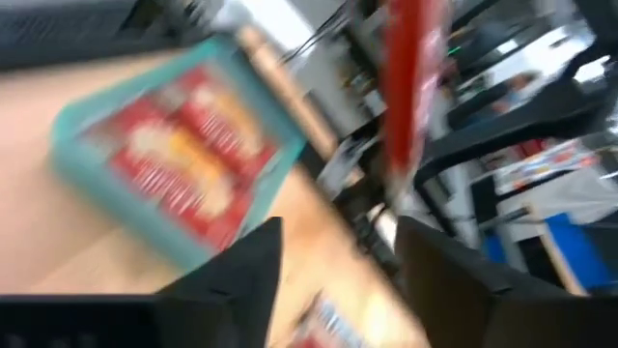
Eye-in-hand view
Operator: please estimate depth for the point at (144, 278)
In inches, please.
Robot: 10.9 inches.
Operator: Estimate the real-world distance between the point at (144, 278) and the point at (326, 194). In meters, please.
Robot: 0.334 meters.
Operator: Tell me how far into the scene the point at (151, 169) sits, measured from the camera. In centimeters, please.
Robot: 25.7 centimeters.
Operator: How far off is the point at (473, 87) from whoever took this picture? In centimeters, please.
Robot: 325.2 centimeters.
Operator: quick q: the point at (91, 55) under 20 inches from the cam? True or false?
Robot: True.
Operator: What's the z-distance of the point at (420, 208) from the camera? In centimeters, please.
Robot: 91.9 centimeters.
